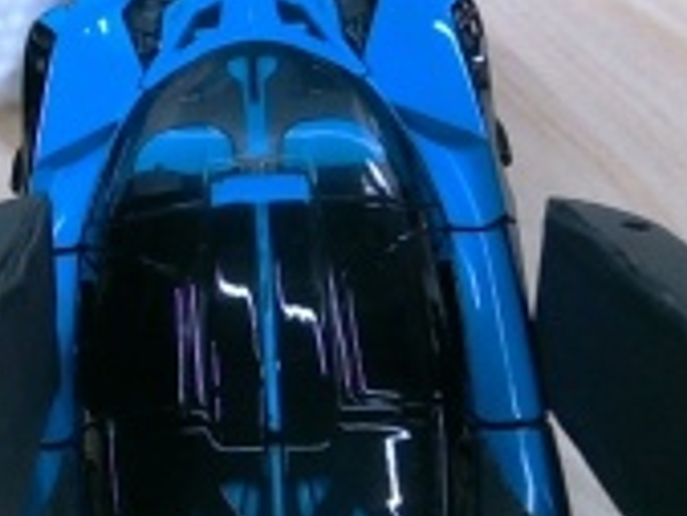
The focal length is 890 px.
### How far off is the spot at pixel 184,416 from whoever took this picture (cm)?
9.0

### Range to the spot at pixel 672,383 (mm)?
78

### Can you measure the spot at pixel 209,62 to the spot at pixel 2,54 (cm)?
4.2

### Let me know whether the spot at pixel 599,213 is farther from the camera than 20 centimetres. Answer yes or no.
no

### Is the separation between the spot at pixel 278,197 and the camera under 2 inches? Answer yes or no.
no

